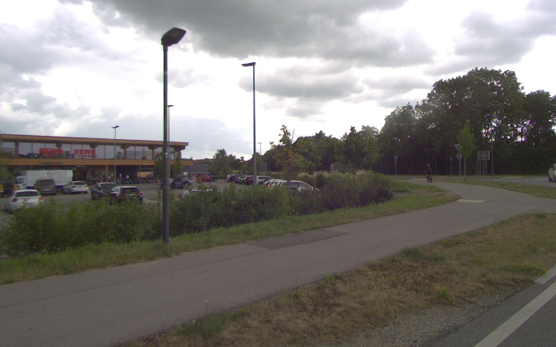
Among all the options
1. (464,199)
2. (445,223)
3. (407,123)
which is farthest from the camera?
(407,123)

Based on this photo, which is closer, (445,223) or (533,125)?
(445,223)

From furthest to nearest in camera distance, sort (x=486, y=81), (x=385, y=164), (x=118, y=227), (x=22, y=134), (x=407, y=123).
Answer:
(x=407, y=123)
(x=385, y=164)
(x=22, y=134)
(x=486, y=81)
(x=118, y=227)

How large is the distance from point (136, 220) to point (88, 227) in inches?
46.8

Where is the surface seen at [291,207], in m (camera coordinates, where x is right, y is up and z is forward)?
(0.49, -1.16, 12.52)

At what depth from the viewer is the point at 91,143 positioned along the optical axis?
66.8 meters

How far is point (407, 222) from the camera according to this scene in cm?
930

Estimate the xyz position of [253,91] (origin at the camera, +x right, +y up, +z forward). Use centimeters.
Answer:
(-133, 444, 1970)

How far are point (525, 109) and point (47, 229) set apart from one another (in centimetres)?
6029

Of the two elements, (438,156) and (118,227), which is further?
(438,156)

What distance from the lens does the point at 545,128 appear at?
169ft

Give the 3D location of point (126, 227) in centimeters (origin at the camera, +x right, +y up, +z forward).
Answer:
(-412, -140, 991)

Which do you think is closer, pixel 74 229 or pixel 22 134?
pixel 74 229

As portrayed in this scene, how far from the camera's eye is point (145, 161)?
2633 inches

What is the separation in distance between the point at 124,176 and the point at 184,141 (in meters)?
13.3

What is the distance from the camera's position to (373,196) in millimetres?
17258

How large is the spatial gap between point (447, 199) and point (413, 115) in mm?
65401

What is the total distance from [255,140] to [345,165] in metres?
13.4

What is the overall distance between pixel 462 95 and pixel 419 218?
174 feet

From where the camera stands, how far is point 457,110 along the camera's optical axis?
5672 cm

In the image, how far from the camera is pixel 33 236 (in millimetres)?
9310

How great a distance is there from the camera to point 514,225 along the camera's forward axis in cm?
788

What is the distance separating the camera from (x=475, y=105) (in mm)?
58649
